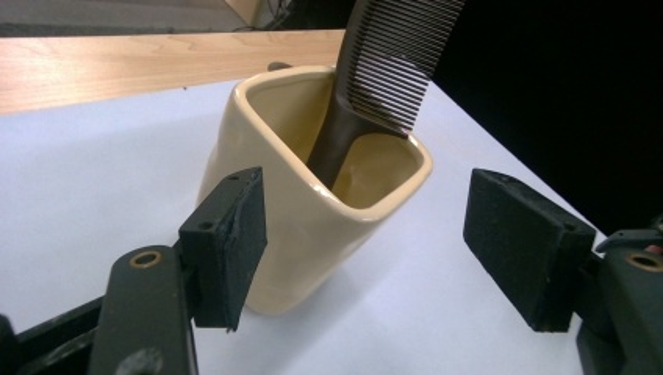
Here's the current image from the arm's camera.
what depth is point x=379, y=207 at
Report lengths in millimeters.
134 mm.
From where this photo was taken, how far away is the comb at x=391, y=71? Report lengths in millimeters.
172 mm.
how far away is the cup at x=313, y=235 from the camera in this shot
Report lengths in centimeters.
13.3 cm.
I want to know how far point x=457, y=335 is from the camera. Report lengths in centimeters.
25.7 cm.
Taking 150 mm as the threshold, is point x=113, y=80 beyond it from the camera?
Yes.
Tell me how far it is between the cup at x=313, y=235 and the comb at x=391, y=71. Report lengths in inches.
3.7 in.
